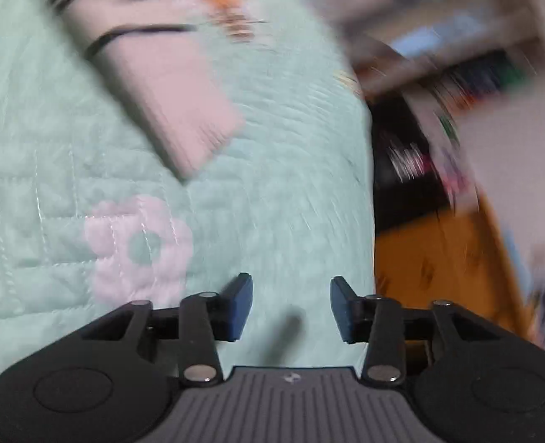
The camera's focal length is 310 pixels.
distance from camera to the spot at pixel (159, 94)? 12.2 cm
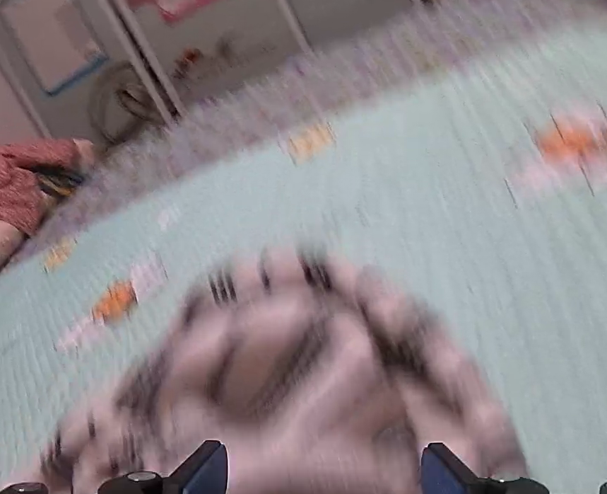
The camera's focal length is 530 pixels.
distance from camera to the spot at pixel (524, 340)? 28.7 cm
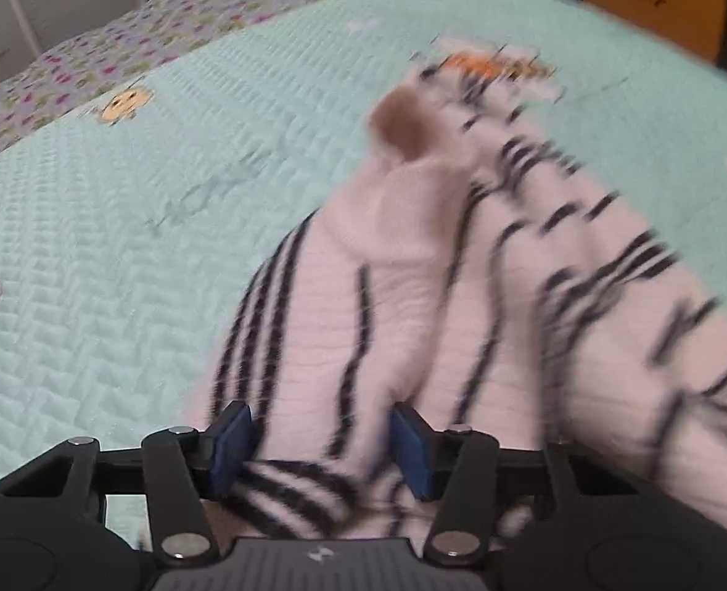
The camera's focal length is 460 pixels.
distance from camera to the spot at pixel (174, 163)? 35.3 cm
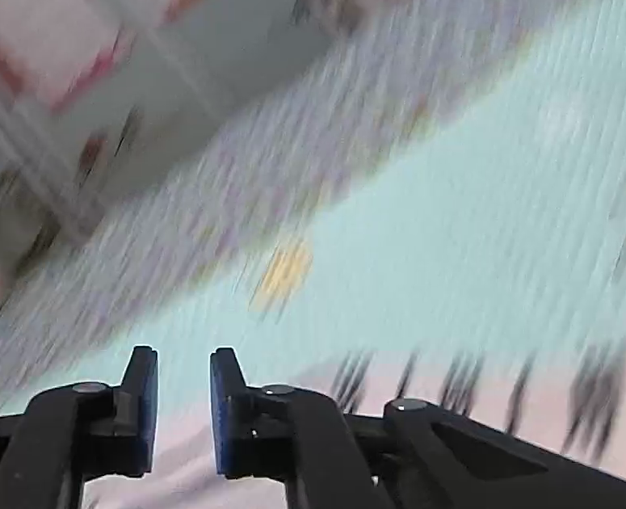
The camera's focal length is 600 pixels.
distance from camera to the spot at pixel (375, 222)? 58.2 cm
